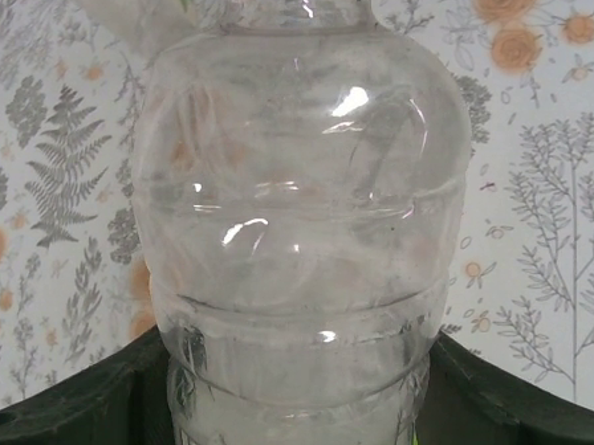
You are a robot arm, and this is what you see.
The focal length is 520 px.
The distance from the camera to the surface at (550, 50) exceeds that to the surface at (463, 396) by 24.4 cm.
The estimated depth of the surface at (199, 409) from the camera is 9.3 cm.
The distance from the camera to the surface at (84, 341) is 42.3 cm.
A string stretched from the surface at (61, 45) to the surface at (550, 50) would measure 43.6 cm.
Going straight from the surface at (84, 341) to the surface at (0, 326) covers 10.2 cm.
